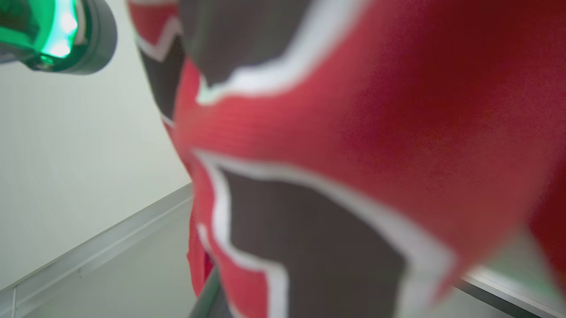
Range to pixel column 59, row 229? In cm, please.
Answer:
about 46.3 cm
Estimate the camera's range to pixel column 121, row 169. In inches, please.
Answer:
about 21.8 in
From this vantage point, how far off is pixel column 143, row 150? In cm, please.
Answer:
about 58.9 cm
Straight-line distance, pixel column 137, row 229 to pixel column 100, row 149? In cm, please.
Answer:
about 23.4 cm
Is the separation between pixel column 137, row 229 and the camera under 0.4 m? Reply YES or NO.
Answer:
NO
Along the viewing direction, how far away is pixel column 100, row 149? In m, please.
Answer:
about 0.507 m
